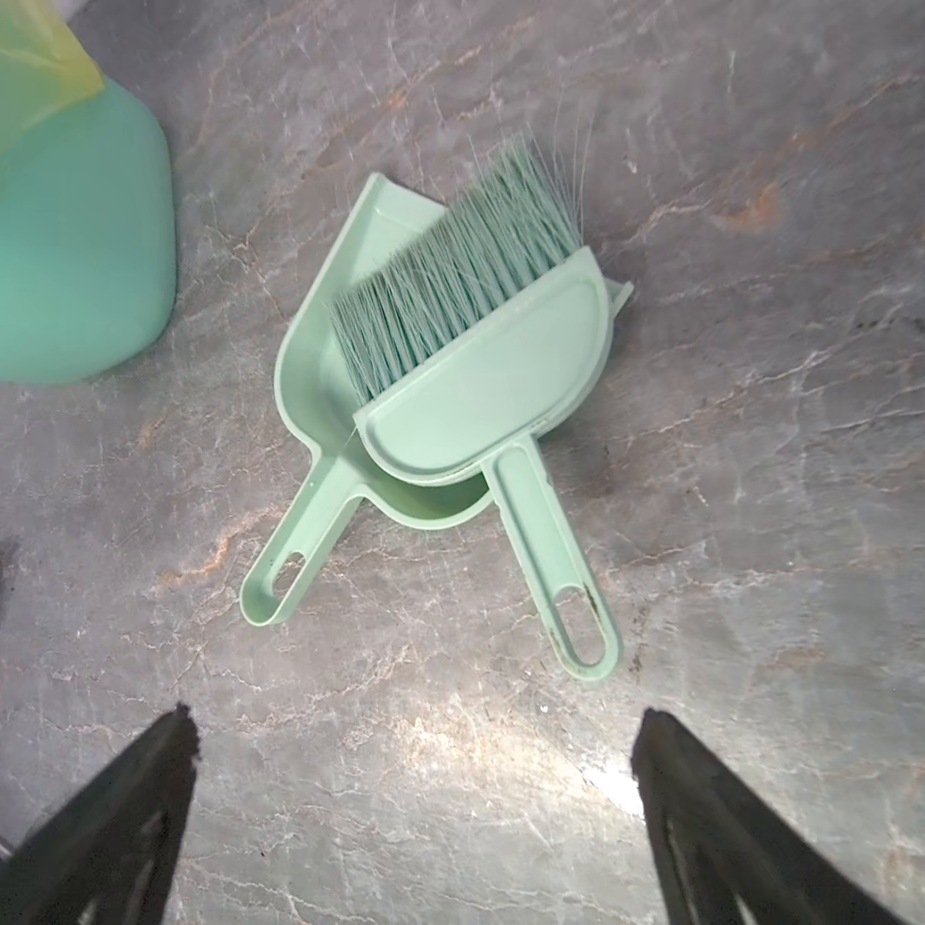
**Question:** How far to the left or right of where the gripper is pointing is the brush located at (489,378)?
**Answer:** right by 3.3 cm

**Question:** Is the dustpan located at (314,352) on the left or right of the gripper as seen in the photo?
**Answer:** left

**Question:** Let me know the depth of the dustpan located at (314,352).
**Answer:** approx. 28.1 cm

